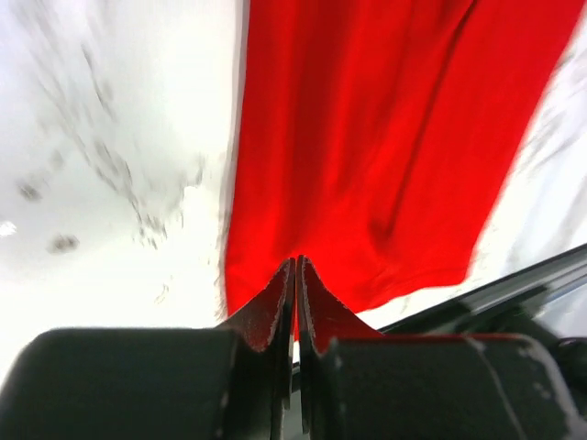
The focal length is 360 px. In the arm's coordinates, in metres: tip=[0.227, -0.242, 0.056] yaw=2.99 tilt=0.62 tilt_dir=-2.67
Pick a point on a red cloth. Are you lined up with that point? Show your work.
Red cloth: at (388, 109)
Spot straight below the gripper: (248, 217)
Gap right in the picture: about 0.083 m
Gap up in the picture: about 0.045 m
Picture right, in the arm's axes = (cos(yaw), sin(yaw)) = (cos(2.99), sin(2.99)) = (-0.989, 0.151)
Picture up, in the arm's axes = (-sin(yaw), cos(yaw)) = (-0.151, -0.989)
Move = gap right * picture right + gap up * picture up = 0.083 * (-0.989, 0.151) + 0.045 * (-0.151, -0.989) = (-0.089, -0.032) m
Goal = tip + move = (0.227, -0.242) + (-0.089, -0.032) = (0.138, -0.274) m
Length of the move = sqrt((-0.089)^2 + (-0.032)^2) = 0.095 m
Lined up (within 0.02 m)? 0.095 >= 0.02, so no
